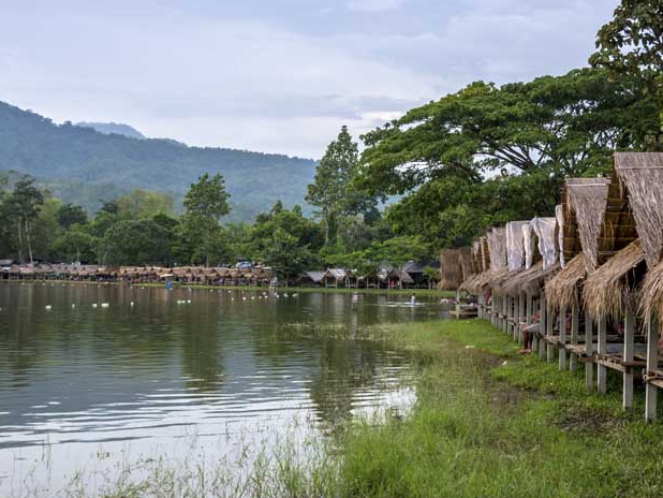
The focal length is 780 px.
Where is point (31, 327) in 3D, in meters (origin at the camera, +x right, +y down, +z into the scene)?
(-9.05, 2.39, 24.02)

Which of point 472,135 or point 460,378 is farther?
point 472,135

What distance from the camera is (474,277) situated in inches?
971

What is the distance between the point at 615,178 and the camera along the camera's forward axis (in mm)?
8866

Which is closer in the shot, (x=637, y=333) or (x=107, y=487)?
(x=107, y=487)

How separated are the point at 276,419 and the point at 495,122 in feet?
48.2

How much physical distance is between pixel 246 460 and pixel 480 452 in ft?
7.57

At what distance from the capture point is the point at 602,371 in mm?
10364

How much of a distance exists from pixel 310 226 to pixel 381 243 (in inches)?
441

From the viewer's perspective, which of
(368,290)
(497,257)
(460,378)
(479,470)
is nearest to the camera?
(479,470)

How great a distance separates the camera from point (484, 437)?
25.8 ft

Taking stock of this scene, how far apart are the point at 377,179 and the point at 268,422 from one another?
589 inches

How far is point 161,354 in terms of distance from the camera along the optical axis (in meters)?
17.6

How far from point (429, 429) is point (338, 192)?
59.8 meters

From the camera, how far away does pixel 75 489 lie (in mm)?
6897

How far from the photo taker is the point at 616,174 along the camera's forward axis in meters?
8.76

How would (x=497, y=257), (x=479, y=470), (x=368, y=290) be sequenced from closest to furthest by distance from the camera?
(x=479, y=470) → (x=497, y=257) → (x=368, y=290)

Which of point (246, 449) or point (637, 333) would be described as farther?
point (637, 333)

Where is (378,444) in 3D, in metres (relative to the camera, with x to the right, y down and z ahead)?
(0.44, 1.83, 7.22)

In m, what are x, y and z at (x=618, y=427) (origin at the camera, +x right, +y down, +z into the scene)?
(3.06, 1.90, 8.12)

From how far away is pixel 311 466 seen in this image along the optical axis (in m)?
7.21

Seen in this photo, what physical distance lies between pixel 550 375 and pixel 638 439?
186 inches

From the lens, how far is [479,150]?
2286 centimetres
